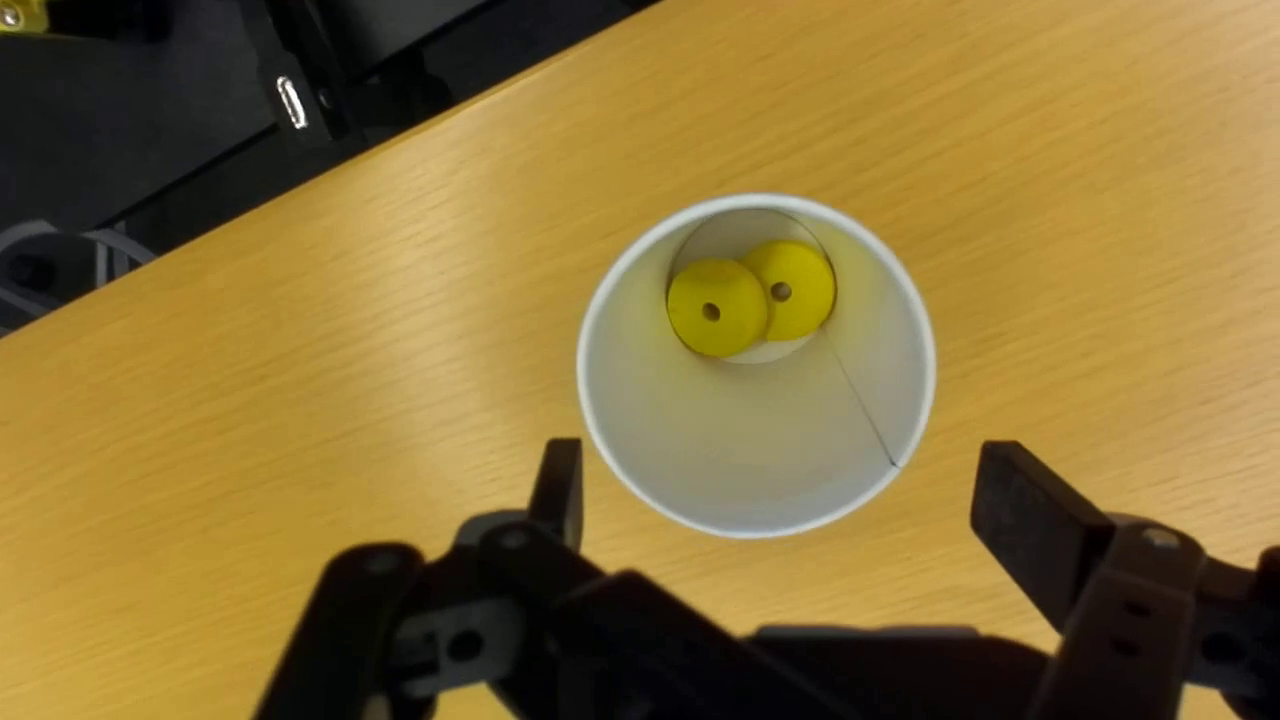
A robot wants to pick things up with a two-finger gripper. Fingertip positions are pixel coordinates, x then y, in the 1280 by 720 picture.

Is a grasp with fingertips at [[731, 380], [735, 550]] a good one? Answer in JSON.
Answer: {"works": true}

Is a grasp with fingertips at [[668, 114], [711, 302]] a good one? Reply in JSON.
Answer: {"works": true}

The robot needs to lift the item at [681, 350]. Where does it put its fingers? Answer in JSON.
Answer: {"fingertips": [[741, 89], [779, 293]]}

